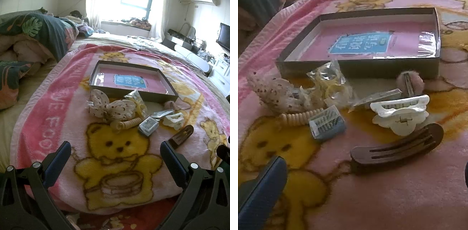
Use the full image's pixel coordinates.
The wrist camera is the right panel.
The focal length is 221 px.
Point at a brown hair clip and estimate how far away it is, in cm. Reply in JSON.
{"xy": [396, 149], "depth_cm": 24.2}
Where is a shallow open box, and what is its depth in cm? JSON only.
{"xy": [363, 45], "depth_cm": 44.5}
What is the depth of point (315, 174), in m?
0.239
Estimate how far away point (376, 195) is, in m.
0.216
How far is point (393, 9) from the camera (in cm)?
50.0
